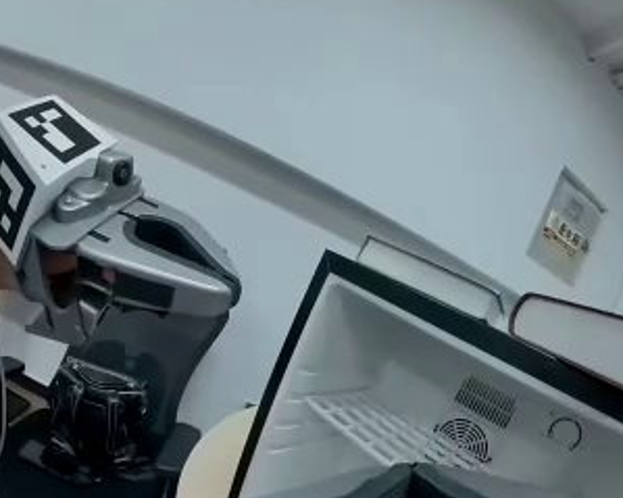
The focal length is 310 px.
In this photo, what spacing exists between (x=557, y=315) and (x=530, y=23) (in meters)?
1.93

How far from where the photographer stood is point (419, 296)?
272mm

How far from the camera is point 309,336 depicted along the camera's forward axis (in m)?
0.36

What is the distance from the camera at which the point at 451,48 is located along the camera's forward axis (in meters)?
1.28

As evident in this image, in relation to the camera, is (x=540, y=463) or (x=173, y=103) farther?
(x=173, y=103)

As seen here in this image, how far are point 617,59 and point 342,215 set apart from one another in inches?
74.99

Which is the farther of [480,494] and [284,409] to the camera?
[284,409]

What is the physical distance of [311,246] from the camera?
1.42 meters

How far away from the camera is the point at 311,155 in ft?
4.24

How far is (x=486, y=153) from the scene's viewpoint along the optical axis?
130.9cm

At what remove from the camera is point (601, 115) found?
4.308 ft

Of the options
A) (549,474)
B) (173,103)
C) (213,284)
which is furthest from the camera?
(173,103)

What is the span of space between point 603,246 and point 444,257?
108.0cm

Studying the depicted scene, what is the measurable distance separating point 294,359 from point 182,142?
4.272 feet

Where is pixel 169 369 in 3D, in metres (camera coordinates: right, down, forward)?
(-0.500, 0.386, 1.051)

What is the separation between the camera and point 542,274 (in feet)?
4.39

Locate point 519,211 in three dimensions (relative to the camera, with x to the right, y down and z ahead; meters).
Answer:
(0.995, -0.223, 1.324)

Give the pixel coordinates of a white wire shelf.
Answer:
(369, 432)
